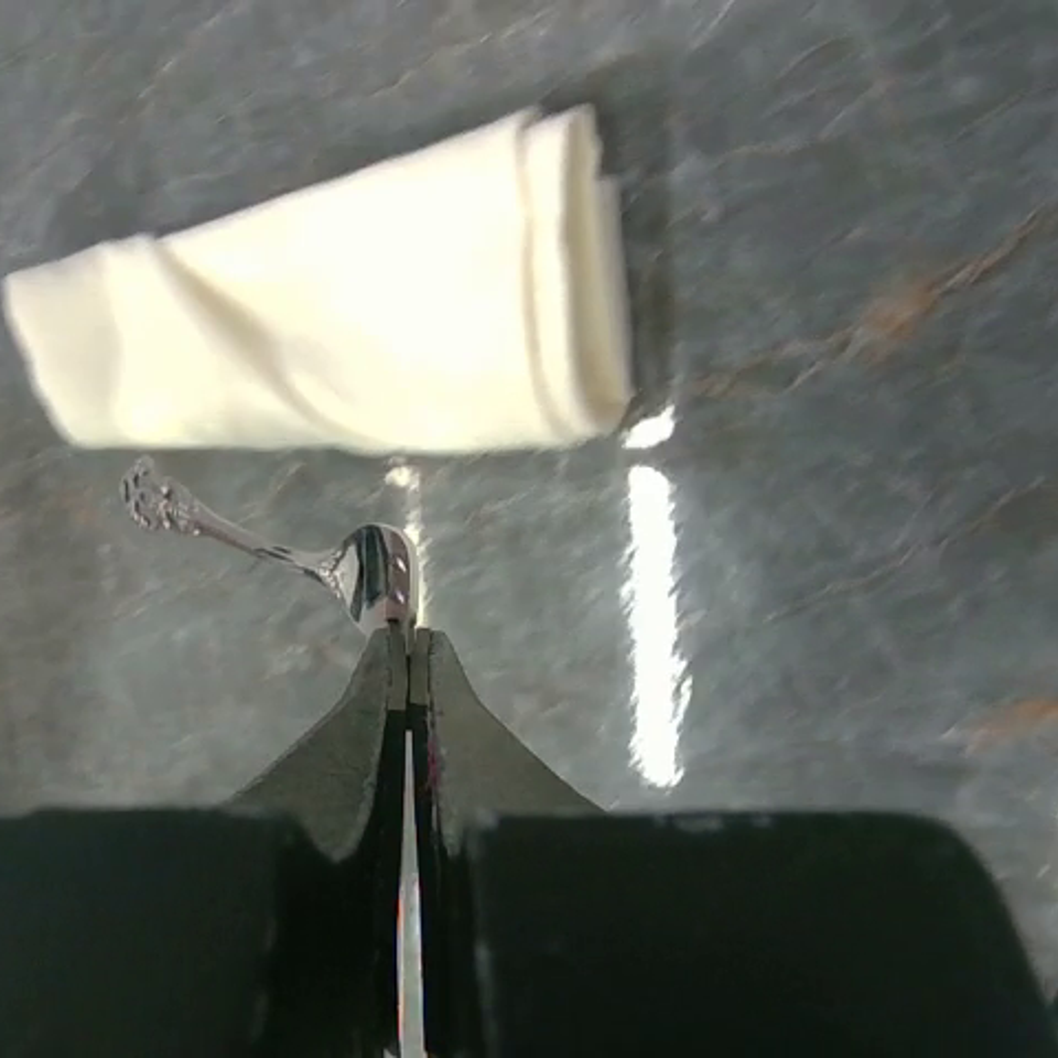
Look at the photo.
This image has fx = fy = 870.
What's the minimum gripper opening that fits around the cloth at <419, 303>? Approximately 8.6 centimeters.
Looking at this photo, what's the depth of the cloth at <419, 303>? Approximately 24.8 centimeters.
